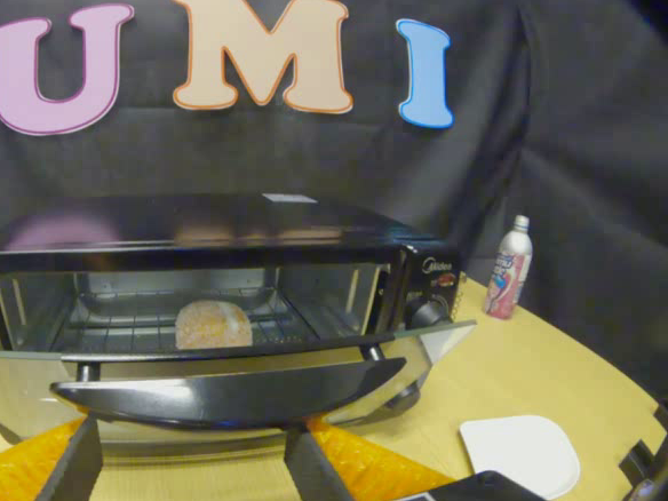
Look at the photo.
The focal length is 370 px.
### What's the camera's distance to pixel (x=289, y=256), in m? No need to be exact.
0.19 meters

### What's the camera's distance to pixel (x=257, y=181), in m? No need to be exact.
0.69 meters

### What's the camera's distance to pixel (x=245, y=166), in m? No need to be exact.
0.67 meters

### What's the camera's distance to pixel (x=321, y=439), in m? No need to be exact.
0.12 meters

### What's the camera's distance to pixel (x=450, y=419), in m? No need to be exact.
0.35 meters

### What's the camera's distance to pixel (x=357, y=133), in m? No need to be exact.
0.74 meters

